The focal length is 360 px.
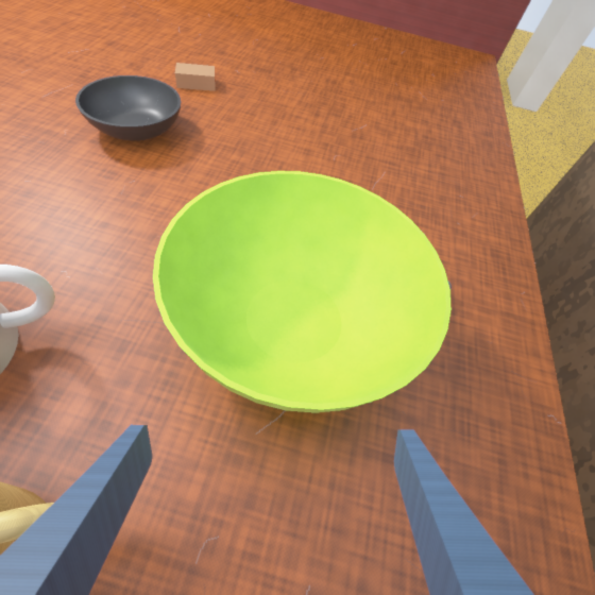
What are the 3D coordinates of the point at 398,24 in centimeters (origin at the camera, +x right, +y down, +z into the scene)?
(19.8, -53.1, 70.1)

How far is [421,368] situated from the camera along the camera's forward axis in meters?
0.201

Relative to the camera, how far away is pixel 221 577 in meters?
0.194

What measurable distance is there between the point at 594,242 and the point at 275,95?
667mm

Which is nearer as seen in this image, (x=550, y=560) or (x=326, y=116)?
(x=550, y=560)

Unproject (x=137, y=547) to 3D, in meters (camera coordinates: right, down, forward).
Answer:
(-0.087, 0.136, 0.196)

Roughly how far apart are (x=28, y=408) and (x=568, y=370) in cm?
81.4

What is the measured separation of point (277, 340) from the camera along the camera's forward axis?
0.904 ft

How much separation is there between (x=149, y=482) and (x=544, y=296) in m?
0.879

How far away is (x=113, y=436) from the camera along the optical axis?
0.226 m

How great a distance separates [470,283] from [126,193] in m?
0.341

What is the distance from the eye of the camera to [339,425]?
249 mm

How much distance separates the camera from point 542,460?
255 millimetres

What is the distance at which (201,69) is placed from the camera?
1.546 ft

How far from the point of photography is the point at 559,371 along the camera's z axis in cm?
69.6

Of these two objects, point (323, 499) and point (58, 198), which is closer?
point (323, 499)

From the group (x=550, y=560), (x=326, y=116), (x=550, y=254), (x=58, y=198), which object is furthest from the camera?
(x=550, y=254)
